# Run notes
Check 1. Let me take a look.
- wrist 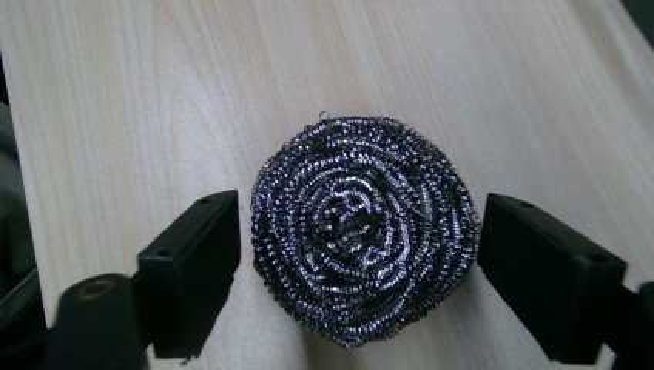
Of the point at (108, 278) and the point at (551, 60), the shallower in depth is the point at (108, 278).
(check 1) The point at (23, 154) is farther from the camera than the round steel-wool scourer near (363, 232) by 5.1 centimeters.
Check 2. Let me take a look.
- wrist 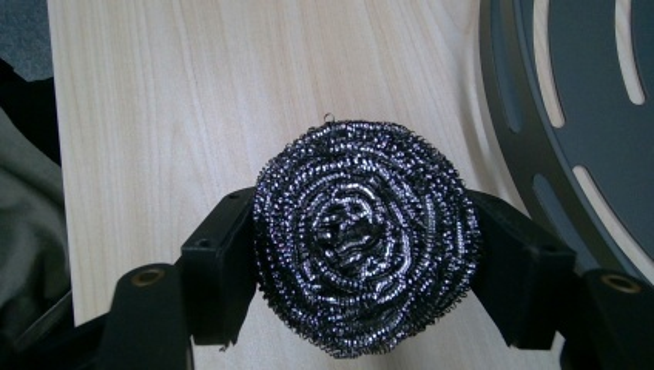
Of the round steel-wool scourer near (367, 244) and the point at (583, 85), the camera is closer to the round steel-wool scourer near (367, 244).
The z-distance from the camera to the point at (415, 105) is 17.7 centimeters.
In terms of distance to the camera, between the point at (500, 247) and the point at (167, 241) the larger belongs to the point at (167, 241).
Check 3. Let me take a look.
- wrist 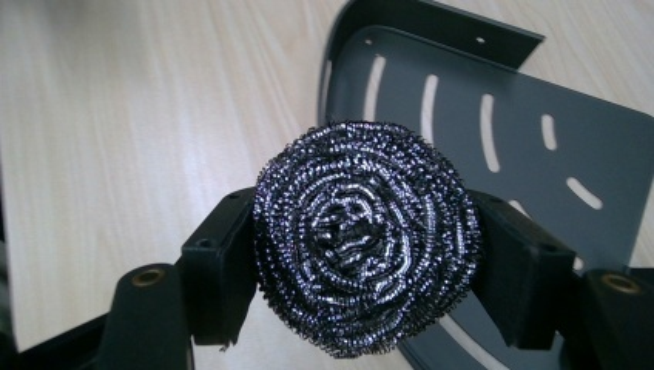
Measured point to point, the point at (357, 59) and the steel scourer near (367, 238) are 20.8 centimeters apart.
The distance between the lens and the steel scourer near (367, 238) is 6.9 centimeters.
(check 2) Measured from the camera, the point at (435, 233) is 7.1 centimeters away.
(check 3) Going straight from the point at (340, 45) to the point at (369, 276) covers 20.7 centimeters.
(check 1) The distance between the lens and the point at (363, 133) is 8.6 centimeters.
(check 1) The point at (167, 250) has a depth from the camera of 6.4 centimeters.
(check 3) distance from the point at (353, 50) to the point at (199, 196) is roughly 15.6 centimeters
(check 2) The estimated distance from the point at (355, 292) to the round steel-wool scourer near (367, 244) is 1.0 centimeters.
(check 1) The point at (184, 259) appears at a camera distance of 6.2 centimeters.
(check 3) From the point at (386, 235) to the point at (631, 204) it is 22.7 centimeters.
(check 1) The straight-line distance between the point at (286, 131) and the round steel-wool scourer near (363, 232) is 5.9 centimeters.
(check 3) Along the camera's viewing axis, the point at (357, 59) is 24.9 centimeters out.
